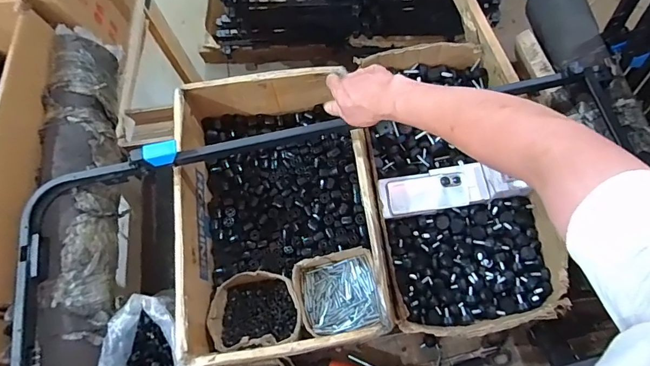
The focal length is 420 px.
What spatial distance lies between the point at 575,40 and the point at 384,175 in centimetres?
50.2

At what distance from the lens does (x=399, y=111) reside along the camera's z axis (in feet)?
1.822

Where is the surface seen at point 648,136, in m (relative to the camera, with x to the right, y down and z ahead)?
(0.596, -0.086, 0.716)

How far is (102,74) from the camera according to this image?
3.048ft

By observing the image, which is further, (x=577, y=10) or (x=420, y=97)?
(x=577, y=10)

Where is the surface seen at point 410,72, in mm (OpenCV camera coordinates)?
(200, -255, 954)

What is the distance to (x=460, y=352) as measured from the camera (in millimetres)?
841

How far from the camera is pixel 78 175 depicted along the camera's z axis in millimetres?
767

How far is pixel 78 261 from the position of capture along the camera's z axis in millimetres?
752

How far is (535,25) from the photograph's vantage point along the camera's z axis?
0.962m

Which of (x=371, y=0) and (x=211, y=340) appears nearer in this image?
(x=211, y=340)

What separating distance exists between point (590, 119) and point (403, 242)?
0.434 m

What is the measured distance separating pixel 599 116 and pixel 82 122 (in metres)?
0.987

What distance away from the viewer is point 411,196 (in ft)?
2.758

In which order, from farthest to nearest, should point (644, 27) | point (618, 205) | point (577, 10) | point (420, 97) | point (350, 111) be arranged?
1. point (577, 10)
2. point (644, 27)
3. point (350, 111)
4. point (420, 97)
5. point (618, 205)

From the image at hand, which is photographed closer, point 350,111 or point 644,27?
point 350,111

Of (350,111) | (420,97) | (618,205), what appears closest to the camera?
(618,205)

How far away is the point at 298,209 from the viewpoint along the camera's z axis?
902 millimetres

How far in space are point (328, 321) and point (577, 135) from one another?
57.4 centimetres

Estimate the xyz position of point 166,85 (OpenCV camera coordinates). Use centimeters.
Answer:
(-50.1, -31.2, 139.7)

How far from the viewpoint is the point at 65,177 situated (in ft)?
2.533

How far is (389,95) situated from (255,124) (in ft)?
1.503

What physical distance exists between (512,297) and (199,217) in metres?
0.629
